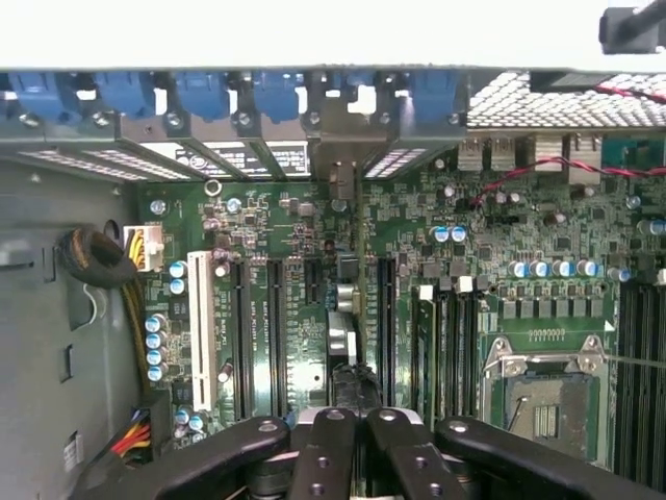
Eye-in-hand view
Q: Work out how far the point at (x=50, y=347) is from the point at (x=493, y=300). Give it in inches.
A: Approx. 8.6 inches.
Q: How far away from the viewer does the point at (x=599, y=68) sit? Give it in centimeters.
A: Approx. 8.2 centimeters.
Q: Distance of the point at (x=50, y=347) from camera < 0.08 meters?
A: Nope.
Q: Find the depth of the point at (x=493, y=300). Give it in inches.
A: Approx. 9.3 inches.
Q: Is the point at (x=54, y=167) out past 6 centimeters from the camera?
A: Yep.
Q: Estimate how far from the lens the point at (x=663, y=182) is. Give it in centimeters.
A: Approx. 23.5 centimeters.
